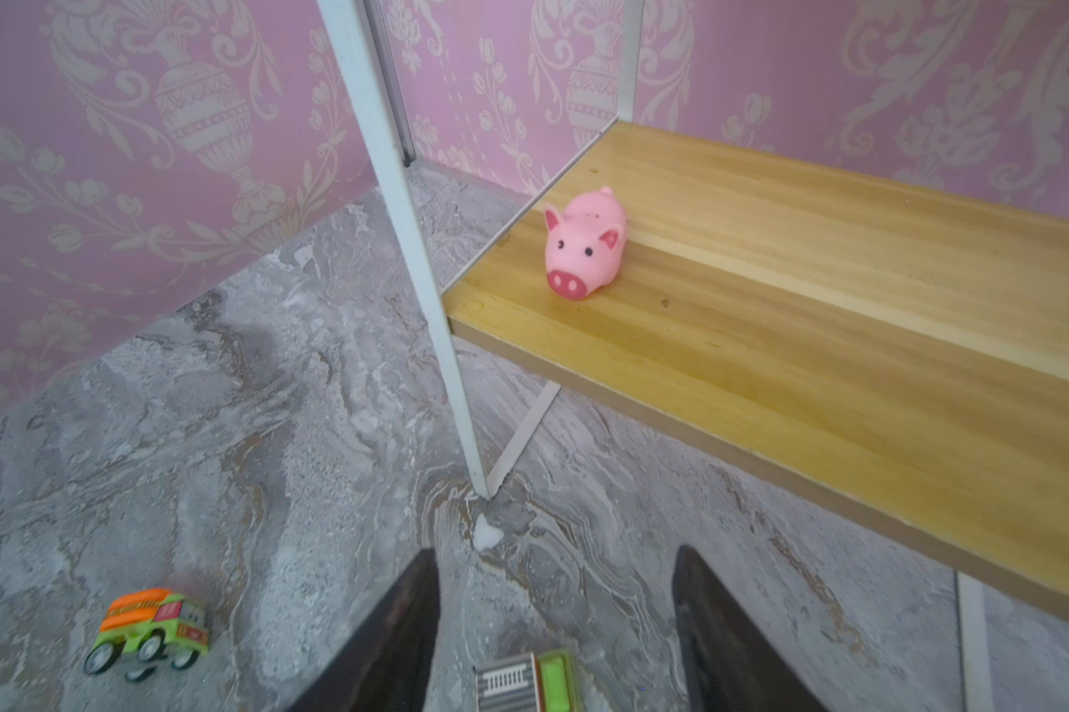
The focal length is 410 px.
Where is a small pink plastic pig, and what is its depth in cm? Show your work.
Pixel: (584, 246)
Edge pixels: (584, 193), (588, 295)
Span in pixels = sqrt((588 - 584)^2 + (295 - 193)^2) = 102 px
True span: about 4.2 cm
Distance = focal length * true span / span in pixels = 410 * 4.2 / 102 = 16.9 cm
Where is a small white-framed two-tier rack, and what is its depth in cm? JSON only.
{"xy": [790, 332], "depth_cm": 15.9}
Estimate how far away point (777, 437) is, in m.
0.131
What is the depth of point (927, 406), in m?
0.138
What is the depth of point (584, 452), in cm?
30.6
